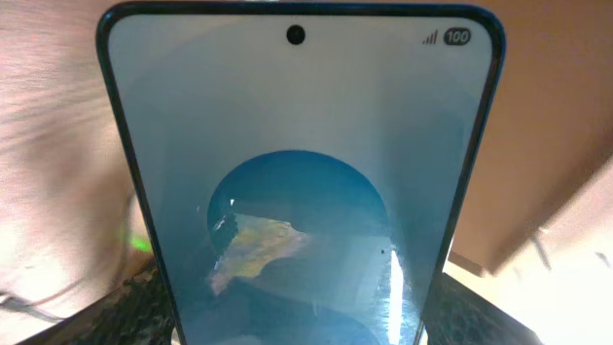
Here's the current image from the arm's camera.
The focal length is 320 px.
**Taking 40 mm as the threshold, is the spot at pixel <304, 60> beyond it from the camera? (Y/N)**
Y

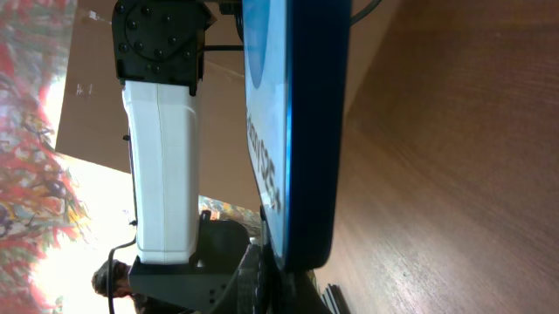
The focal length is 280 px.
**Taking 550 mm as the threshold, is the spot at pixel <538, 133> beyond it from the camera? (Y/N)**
N

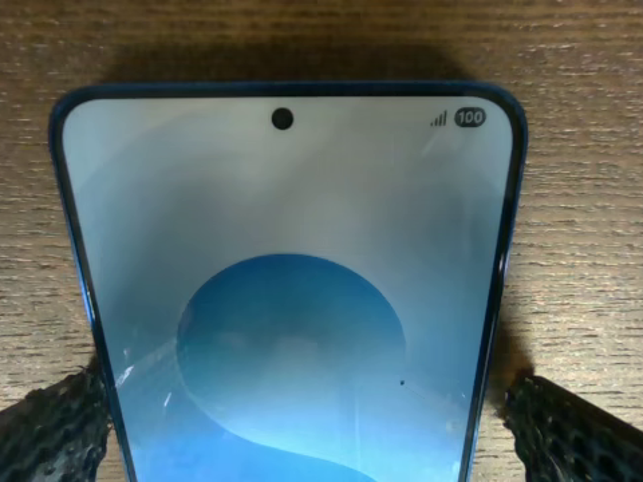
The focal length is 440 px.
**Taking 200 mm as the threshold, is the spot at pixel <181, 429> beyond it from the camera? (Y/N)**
N

